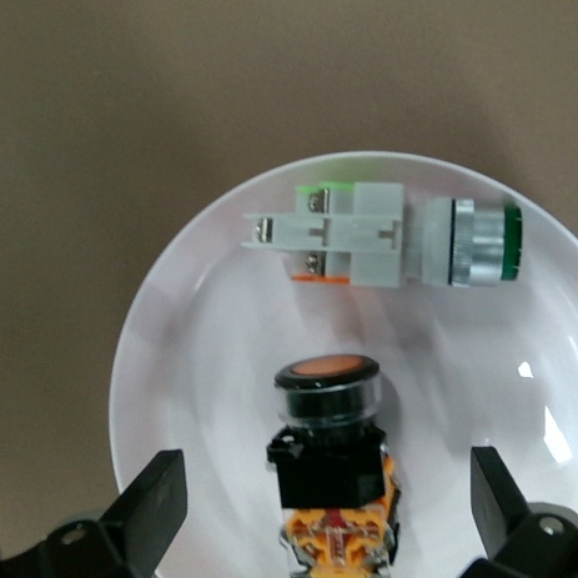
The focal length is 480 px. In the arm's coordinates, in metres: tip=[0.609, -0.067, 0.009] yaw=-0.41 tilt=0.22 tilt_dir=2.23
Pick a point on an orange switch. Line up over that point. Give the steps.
Orange switch: pixel (328, 453)
Spot straight below the gripper: (328, 456)
Error right in the image ~ 0.004 m
Error up in the image ~ 0.006 m
Image right, in the arm's axes = (cos(yaw), sin(yaw)) = (cos(-0.41), sin(-0.41)) = (0.917, -0.399)
Image up, in the arm's axes = (-sin(yaw), cos(yaw)) = (0.399, 0.917)
Move = error right * image right + error up * image up = 0.004 * (0.917, -0.399) + 0.006 * (0.399, 0.917) = (0.006, 0.004) m
Target = tip + move = (0.609, -0.067) + (0.006, 0.004) = (0.615, -0.063) m
Length of the move = sqrt(0.006**2 + 0.004**2) = 0.007 m
Lined up to begin with (within 0.02 m)? 0.007 < 0.02, so yes
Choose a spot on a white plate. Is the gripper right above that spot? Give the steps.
White plate: pixel (557, 391)
Spot straight below the gripper: (328, 456)
Error right in the image ~ 0.076 m
Error up in the image ~ 0.021 m
Image right, in the arm's axes = (cos(yaw), sin(yaw)) = (cos(-0.41), sin(-0.41)) = (0.917, -0.399)
Image up, in the arm's axes = (-sin(yaw), cos(yaw)) = (0.399, 0.917)
Move = error right * image right + error up * image up = 0.076 * (0.917, -0.399) + 0.021 * (0.399, 0.917) = (0.078, -0.011) m
Target = tip + move = (0.609, -0.067) + (0.078, -0.011) = (0.687, -0.078) m
Length of the move = sqrt(0.078**2 + (-0.011)**2) = 0.079 m
Lined up (within 0.02 m)? 0.079 >= 0.02, so no
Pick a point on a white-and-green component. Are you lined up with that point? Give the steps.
White-and-green component: pixel (382, 235)
Spot straight below the gripper: (328, 456)
Error right in the image ~ 0.022 m
Error up in the image ~ 0.073 m
Image right, in the arm's axes = (cos(yaw), sin(yaw)) = (cos(-0.41), sin(-0.41)) = (0.917, -0.399)
Image up, in the arm's axes = (-sin(yaw), cos(yaw)) = (0.399, 0.917)
Move = error right * image right + error up * image up = 0.022 * (0.917, -0.399) + 0.073 * (0.399, 0.917) = (0.049, 0.058) m
Target = tip + move = (0.609, -0.067) + (0.049, 0.058) = (0.658, -0.009) m
Length of the move = sqrt(0.049**2 + 0.058**2) = 0.076 m
Lined up (within 0.02 m)? 0.076 >= 0.02, so no
